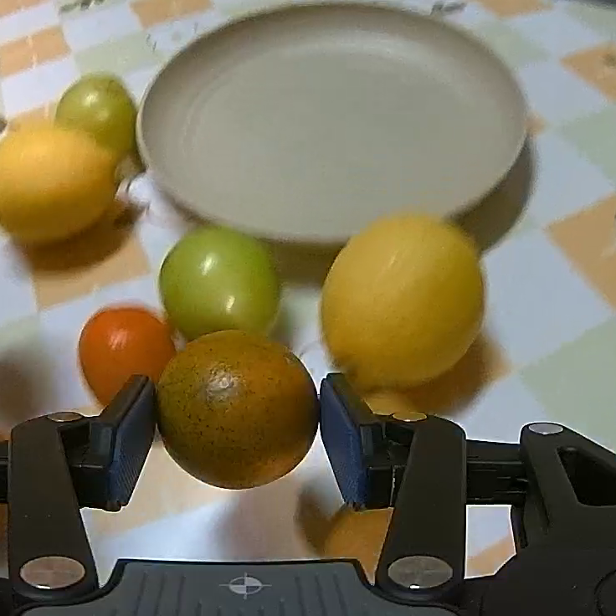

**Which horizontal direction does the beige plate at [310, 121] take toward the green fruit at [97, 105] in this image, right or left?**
left

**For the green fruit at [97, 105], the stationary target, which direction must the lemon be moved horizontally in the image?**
left

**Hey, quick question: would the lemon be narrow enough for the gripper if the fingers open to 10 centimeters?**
yes

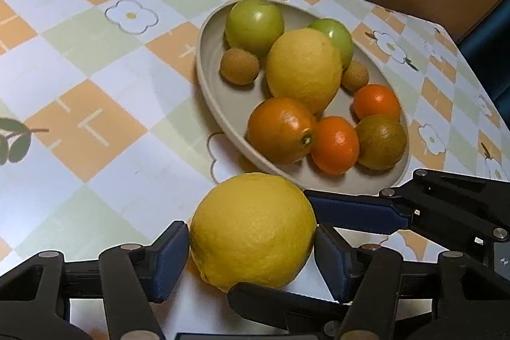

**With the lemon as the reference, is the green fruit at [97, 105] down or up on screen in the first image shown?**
up

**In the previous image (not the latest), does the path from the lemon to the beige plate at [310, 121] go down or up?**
up

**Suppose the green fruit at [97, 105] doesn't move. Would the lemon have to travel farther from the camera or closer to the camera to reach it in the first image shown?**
farther

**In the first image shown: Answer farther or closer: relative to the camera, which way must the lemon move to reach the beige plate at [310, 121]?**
farther

